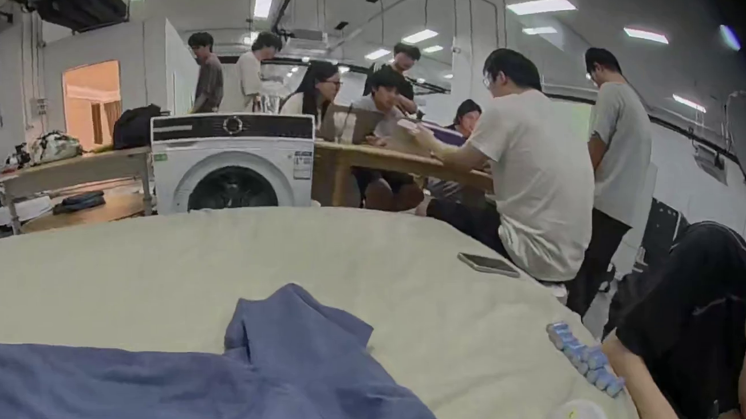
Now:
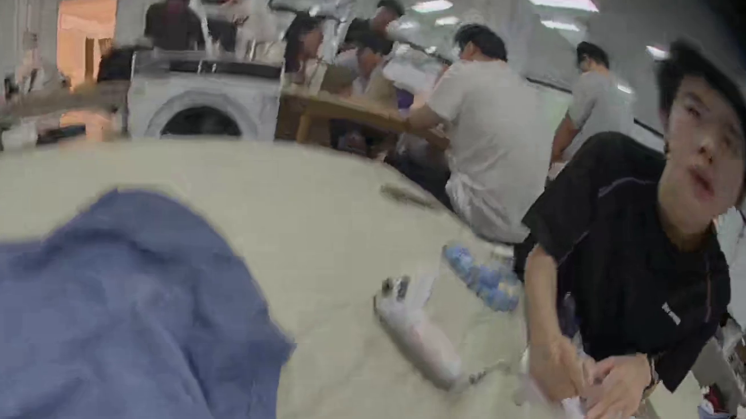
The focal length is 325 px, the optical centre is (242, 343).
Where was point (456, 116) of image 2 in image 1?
[501, 156]
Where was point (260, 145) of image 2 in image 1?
[310, 212]
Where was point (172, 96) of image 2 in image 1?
[199, 159]
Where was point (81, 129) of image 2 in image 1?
[99, 196]
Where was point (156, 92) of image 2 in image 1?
[180, 155]
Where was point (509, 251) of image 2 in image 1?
[563, 292]
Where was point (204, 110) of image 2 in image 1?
[233, 170]
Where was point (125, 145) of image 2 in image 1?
[159, 221]
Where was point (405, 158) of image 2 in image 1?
[449, 206]
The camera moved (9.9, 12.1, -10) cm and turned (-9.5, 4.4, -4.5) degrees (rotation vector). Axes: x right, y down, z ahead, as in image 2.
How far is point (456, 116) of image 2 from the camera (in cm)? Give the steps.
Same point in image 1: (501, 156)
Lens distortion: too large to triangulate
Depth by eye ≈ 76.8 cm
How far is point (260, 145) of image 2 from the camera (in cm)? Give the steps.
Same point in image 1: (310, 212)
Lens distortion: too large to triangulate
Depth by eye ≈ 81.4 cm
